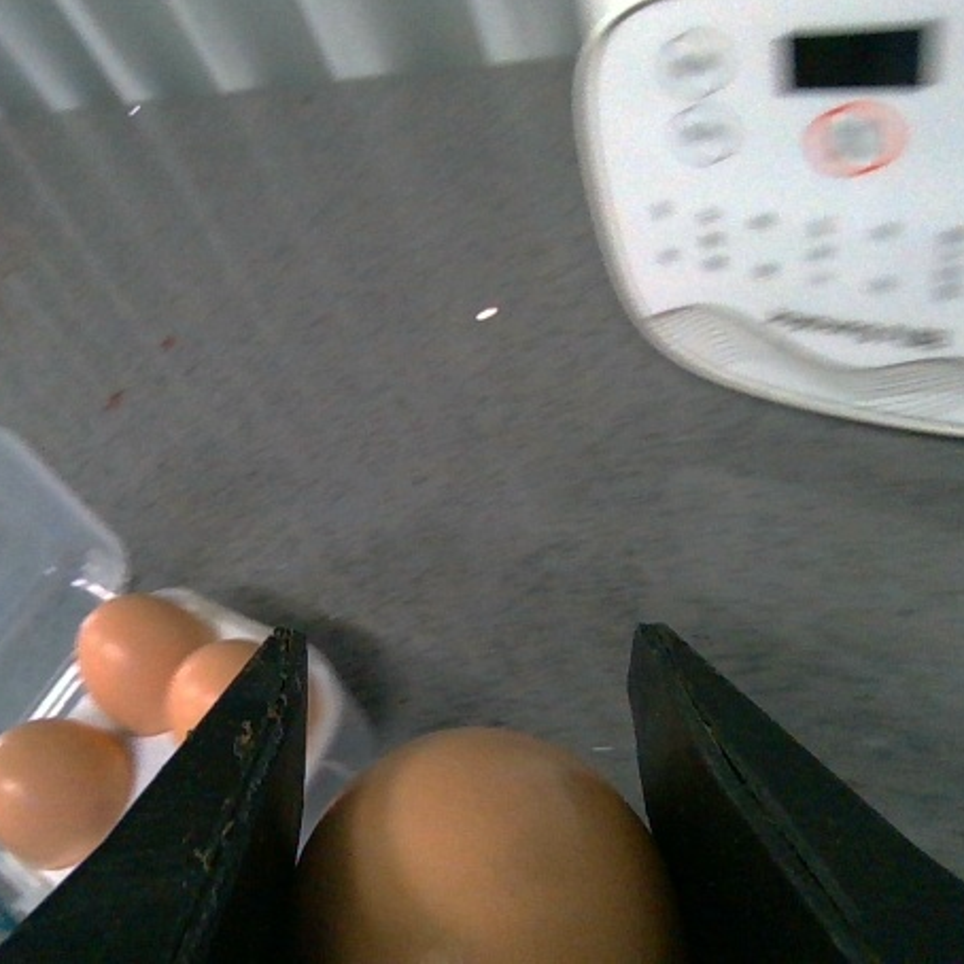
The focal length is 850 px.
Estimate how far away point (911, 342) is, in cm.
22.6
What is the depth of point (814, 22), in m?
0.175
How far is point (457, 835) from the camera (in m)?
0.075
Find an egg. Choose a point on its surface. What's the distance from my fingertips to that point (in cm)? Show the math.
Where the fingertips would meet: at (446, 654), depth ≈ 10.0 cm
Egg: at (478, 846), depth ≈ 7.4 cm
Forward = object depth − fingertip depth = 7.4 − 10.0 = -2.6 cm
Right of the fingertips ≈ 0.1 cm
Down from the fingertips ≈ 1.1 cm
Total distance = √(forward² + right² + down²) = √((-2.6)² + 0.1² + 1.1²) = 2.8 cm
